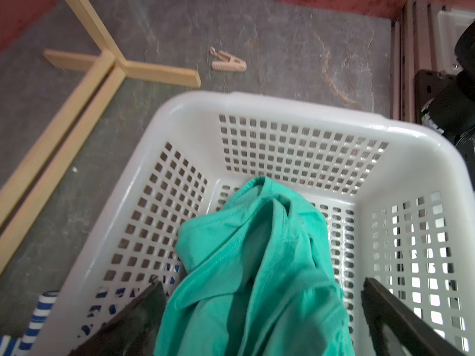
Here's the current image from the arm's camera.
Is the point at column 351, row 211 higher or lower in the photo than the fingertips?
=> Higher.
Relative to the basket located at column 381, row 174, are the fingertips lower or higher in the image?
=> Lower.
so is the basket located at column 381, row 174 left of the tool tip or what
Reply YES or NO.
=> NO.
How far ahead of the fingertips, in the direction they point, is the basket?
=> 12.4 centimeters.
